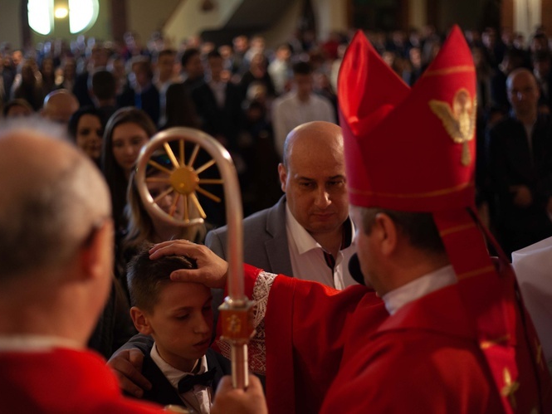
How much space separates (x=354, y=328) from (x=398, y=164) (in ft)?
1.71

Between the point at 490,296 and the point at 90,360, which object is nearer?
the point at 90,360

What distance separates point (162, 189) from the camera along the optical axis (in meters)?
3.28

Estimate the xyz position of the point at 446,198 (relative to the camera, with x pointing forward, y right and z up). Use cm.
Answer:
(164, 37, 2)

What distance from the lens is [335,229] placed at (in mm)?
2835

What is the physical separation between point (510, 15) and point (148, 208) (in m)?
17.2

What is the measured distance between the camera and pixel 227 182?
137cm

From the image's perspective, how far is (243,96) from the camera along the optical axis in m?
9.00

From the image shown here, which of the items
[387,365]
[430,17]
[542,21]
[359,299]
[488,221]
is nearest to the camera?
[387,365]

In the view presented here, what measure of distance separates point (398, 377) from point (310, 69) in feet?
22.4

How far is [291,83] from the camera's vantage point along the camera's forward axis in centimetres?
1053

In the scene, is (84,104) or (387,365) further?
(84,104)

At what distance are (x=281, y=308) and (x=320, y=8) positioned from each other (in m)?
19.4

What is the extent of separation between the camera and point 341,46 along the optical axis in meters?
14.6

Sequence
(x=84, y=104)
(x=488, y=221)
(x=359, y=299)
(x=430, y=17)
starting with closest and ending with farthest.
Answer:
(x=359, y=299) < (x=488, y=221) < (x=84, y=104) < (x=430, y=17)

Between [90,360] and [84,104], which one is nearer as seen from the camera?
[90,360]

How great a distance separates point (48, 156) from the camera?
3.65ft

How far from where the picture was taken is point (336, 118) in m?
8.61

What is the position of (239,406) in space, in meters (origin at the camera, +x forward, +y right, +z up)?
(1.43, -0.07, -0.38)

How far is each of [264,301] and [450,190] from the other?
0.74 metres

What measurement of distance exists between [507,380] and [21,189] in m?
1.07

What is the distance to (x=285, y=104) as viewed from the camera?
7.92m

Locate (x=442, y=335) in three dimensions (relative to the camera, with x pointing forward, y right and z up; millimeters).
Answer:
(1613, 355, -275)
